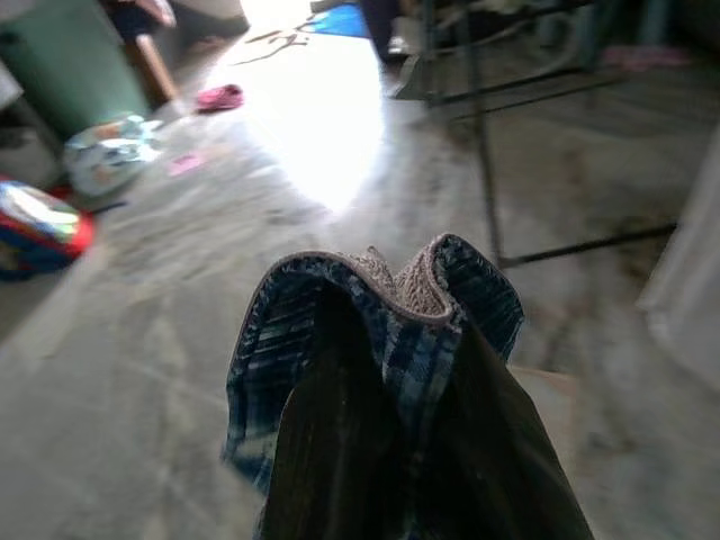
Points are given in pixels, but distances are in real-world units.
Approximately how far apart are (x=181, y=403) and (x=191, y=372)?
6.8 cm

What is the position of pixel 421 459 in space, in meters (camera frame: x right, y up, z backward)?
(0.008, -0.025, -0.061)

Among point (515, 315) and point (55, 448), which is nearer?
point (515, 315)

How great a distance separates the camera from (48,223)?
130.0 centimetres

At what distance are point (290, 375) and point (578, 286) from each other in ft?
3.028

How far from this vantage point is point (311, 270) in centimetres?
8.1

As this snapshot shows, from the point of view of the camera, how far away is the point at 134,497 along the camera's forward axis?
80.5cm

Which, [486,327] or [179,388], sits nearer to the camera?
[486,327]

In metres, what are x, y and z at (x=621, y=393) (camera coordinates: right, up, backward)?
(0.442, -0.213, -0.777)

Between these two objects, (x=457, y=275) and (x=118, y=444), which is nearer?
(x=457, y=275)

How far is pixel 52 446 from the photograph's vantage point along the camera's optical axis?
901 millimetres

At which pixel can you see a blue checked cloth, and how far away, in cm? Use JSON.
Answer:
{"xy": [384, 326], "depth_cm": 6.1}

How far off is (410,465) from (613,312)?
3.039 feet

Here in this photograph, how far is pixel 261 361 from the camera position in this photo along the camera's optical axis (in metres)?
0.098

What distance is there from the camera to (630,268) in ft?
2.990

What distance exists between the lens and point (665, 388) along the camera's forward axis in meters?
0.773

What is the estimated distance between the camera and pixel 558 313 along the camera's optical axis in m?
0.878

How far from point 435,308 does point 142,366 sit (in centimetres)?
107.3
